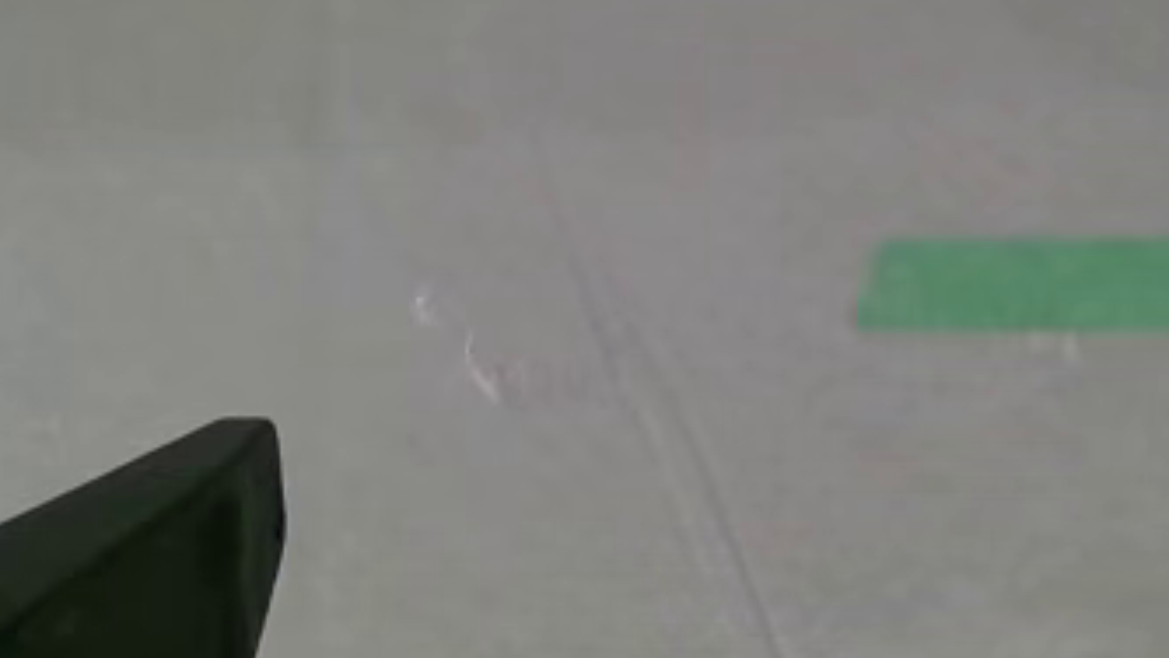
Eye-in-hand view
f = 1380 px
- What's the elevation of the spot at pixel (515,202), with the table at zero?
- Its height is 0 millimetres.
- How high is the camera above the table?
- The camera is at 274 millimetres.
